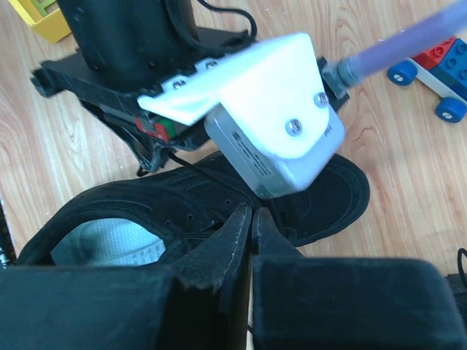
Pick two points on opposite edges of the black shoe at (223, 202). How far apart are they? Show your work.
Physical span ~ 24.5 cm
Edges: (45, 224), (368, 186)
Span in pixels = sqrt((368 - 45)**2 + (224 - 186)**2) = 325 px
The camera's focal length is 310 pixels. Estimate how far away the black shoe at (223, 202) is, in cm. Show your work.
Distance from the camera = focal length * physical span / span in pixels = 310 * 24.5 / 325 = 23.4 cm
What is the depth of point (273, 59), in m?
0.11
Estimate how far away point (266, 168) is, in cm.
12.3
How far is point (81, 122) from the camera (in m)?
0.30
